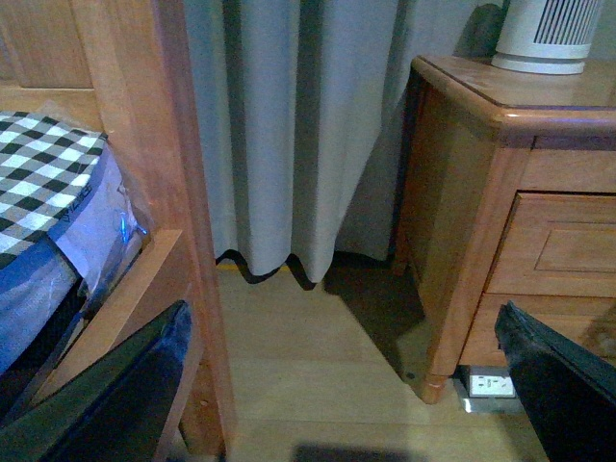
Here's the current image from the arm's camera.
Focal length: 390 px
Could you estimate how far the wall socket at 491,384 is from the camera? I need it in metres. about 0.656m
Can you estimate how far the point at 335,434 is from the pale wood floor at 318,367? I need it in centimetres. about 13.4cm
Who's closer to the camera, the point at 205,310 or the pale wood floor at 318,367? the point at 205,310
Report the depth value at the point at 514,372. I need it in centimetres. about 9.3cm
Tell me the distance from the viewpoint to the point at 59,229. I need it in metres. about 0.231m
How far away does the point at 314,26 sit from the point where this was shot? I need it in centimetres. about 63.6cm
